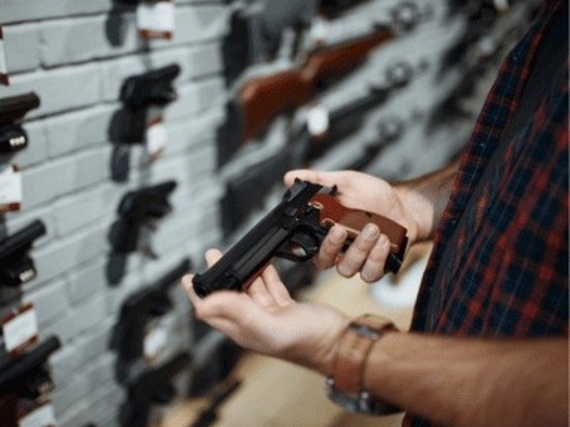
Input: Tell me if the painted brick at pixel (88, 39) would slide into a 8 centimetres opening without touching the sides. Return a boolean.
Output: True
